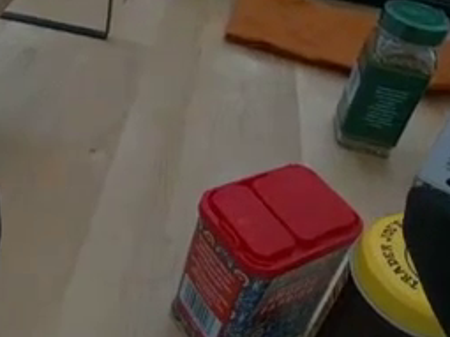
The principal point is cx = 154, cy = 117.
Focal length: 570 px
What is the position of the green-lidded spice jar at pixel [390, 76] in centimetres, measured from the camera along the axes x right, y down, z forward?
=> (16.0, -2.7, 38.6)
